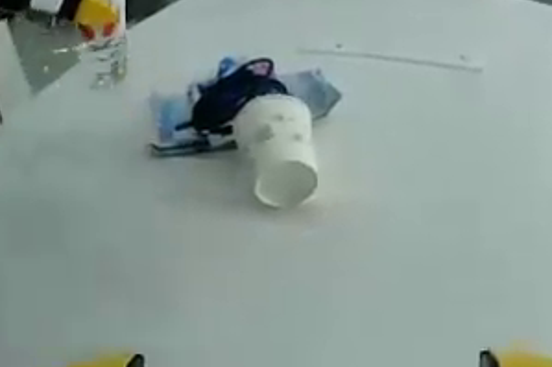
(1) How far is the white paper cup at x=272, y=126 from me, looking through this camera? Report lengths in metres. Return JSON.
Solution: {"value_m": 0.315}
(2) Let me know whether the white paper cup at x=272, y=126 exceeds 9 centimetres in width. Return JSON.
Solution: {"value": false}
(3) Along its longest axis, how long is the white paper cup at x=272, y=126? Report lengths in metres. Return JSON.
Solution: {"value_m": 0.097}
